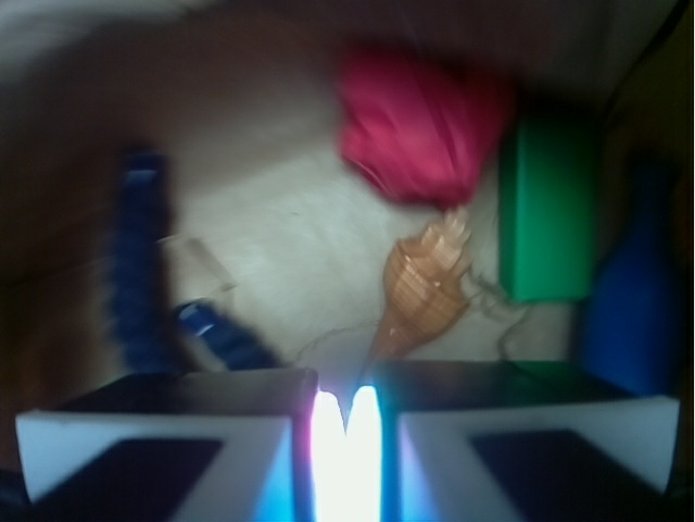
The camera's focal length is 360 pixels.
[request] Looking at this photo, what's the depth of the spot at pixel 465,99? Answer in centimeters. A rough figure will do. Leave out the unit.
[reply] 10
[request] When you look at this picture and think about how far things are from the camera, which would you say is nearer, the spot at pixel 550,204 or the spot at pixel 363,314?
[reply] spot at pixel 550,204
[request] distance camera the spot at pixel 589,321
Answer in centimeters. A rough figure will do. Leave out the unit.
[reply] 12
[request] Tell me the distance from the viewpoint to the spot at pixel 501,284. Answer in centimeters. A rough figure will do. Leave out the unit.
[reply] 14
